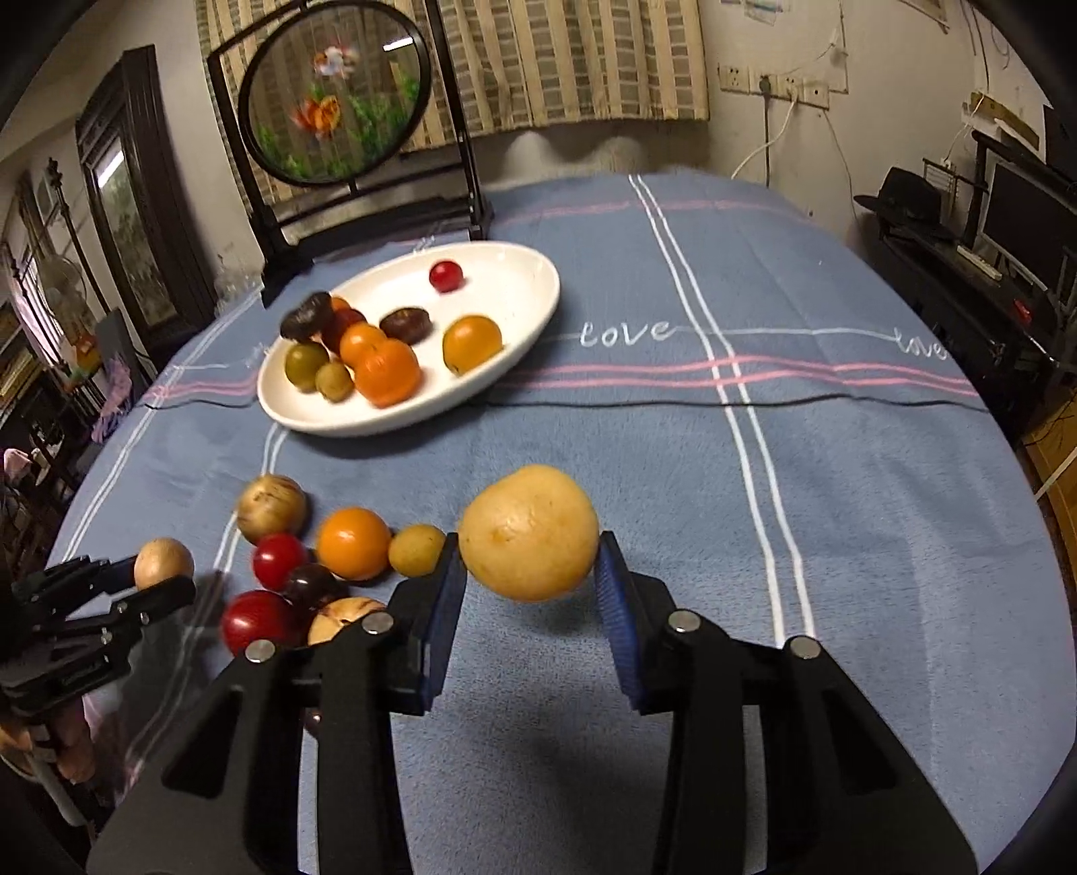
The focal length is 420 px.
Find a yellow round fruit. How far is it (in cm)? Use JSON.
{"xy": [529, 533], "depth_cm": 9.8}
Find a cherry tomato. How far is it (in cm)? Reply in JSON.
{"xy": [282, 551], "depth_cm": 17.4}
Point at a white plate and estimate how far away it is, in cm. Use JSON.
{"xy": [510, 284], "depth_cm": 34.1}
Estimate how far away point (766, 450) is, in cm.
18.9
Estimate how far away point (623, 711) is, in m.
0.126
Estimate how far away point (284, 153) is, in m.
0.408
